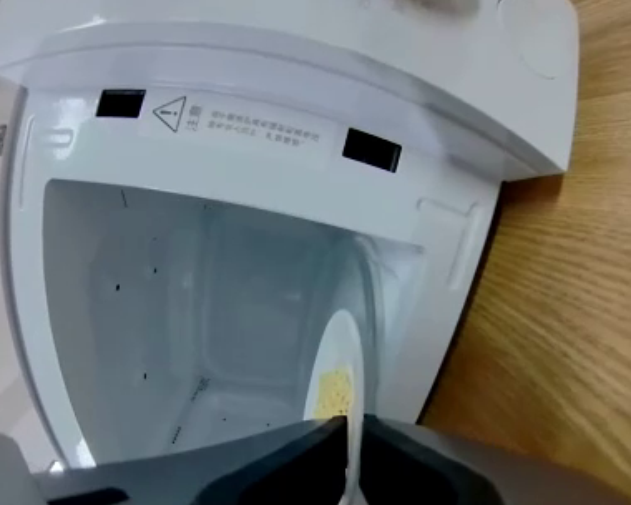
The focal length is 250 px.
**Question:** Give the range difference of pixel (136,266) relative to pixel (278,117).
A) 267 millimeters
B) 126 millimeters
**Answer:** B)

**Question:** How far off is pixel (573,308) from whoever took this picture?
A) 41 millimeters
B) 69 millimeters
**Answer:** B)

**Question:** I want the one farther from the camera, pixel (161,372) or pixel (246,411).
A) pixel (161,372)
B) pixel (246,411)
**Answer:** B)

